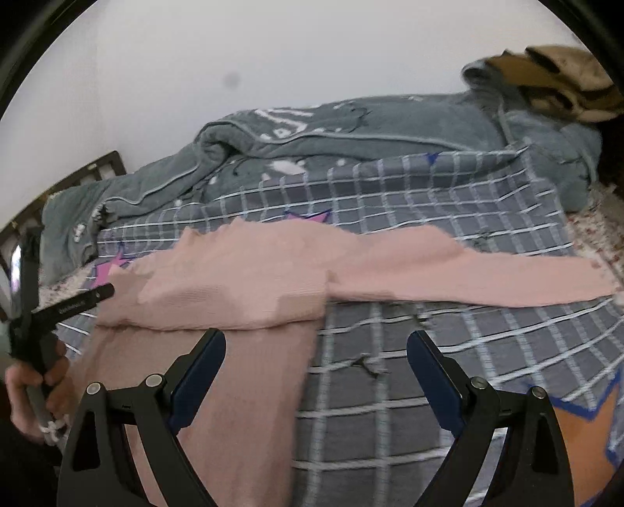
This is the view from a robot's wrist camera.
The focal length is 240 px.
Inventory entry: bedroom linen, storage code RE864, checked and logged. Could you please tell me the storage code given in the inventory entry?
The storage code is RE864.

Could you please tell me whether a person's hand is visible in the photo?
Yes, at the left edge.

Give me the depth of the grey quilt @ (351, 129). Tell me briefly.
Around 15.7 in.

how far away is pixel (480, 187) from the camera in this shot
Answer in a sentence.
The camera is 13.4 in from pixel (480, 187).

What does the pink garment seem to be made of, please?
It seems to be made of a soft knitted fabric.

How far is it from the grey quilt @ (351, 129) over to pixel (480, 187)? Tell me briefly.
approx 10.3 in

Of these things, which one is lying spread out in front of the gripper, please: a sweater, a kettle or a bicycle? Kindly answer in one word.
Sweater

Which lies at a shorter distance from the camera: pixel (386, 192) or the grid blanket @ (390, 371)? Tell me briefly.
the grid blanket @ (390, 371)

